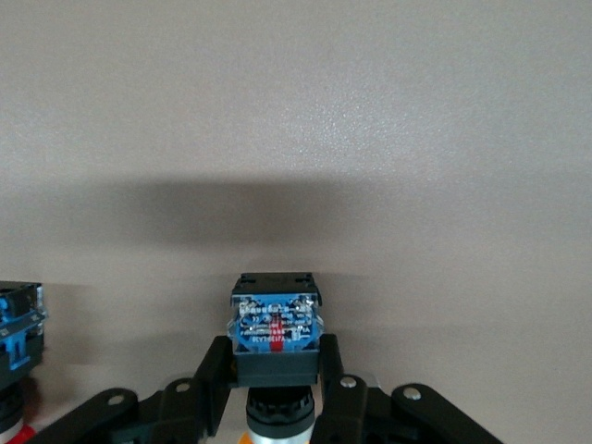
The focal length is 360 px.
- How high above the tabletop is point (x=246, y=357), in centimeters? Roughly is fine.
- Its height is 3 centimeters.
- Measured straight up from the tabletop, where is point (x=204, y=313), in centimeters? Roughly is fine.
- It's 0 centimeters up.
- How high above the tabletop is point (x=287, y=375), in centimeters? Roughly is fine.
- It's 3 centimeters up.
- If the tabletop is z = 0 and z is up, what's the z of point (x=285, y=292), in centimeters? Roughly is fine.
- It's 2 centimeters up.
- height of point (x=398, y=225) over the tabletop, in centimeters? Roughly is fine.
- Its height is 0 centimeters.
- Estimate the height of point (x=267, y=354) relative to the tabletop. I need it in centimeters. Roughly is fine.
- It's 3 centimeters up.
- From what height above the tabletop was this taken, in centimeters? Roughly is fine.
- The camera is at 16 centimeters.
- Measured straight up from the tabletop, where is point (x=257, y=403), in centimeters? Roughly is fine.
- Its height is 3 centimeters.
